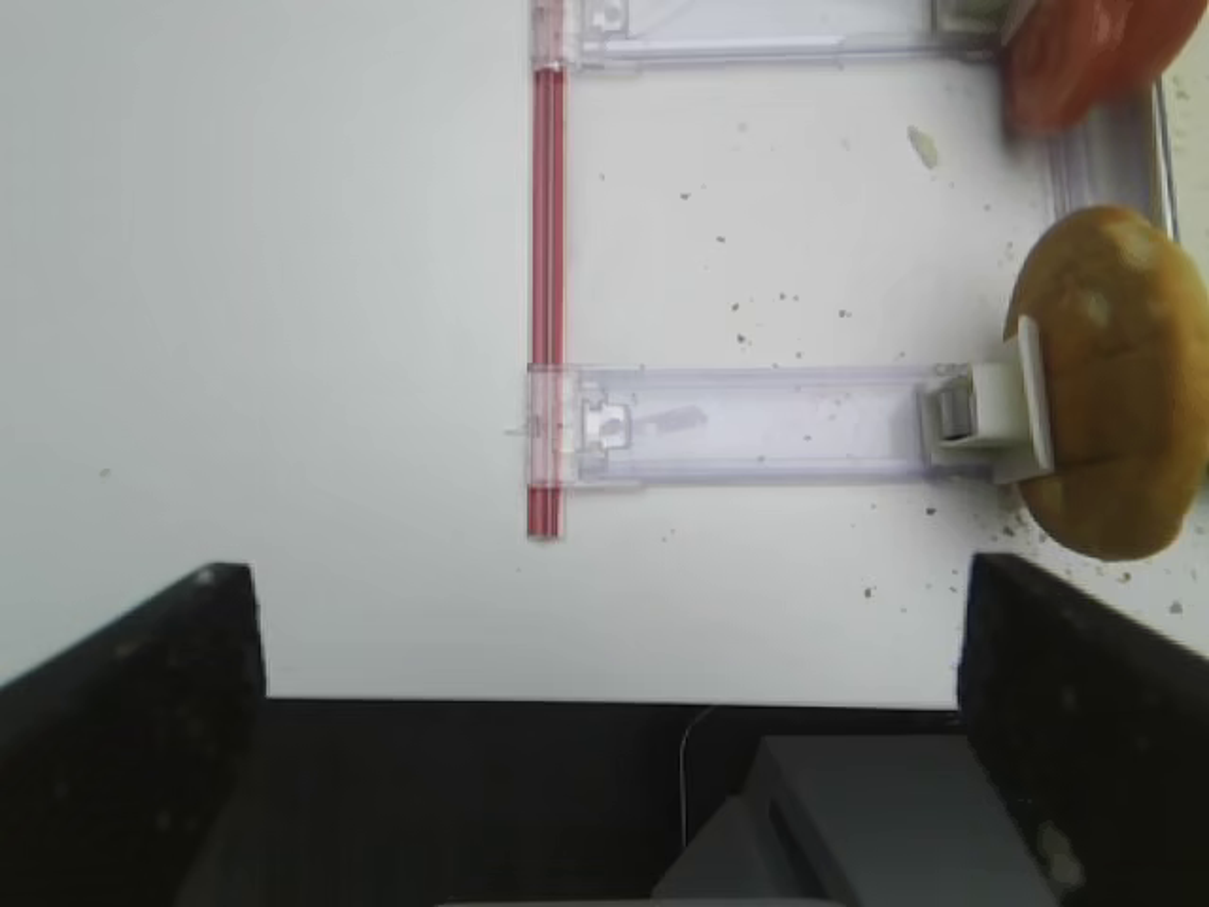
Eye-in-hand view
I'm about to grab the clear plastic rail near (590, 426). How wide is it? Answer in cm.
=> roughly 3.4 cm
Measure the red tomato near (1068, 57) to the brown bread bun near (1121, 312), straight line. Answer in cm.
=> roughly 8.8 cm
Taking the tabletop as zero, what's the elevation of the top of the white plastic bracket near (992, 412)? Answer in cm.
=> roughly 5.7 cm
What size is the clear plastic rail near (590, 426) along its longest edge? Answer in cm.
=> roughly 12.4 cm
